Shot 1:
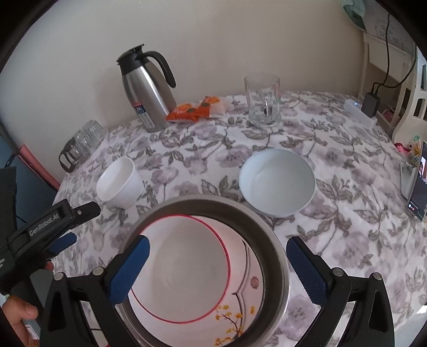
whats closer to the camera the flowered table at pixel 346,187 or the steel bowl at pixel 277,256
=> steel bowl
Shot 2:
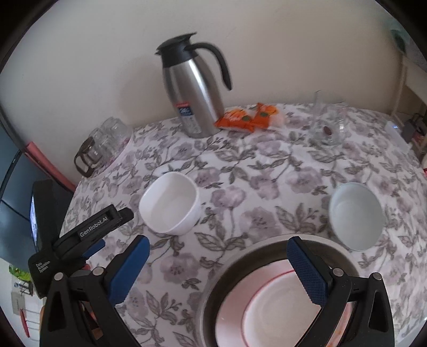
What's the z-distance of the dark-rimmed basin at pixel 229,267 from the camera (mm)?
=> 189
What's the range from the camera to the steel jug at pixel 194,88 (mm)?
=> 319
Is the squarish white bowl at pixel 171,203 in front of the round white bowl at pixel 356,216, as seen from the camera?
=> No.
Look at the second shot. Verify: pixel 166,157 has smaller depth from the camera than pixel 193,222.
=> No.
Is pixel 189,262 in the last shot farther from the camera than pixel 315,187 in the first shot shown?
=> Yes.
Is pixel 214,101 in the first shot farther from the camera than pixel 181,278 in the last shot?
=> Yes.
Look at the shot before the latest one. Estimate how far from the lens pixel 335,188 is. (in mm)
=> 237
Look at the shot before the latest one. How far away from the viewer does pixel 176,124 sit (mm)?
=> 460
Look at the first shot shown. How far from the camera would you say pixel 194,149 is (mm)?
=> 366
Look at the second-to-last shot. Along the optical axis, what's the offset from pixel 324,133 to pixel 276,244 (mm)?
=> -140
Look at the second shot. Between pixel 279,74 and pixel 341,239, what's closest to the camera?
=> pixel 341,239
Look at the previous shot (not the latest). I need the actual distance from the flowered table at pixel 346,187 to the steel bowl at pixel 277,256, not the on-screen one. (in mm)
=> 202
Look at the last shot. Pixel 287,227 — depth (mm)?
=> 253
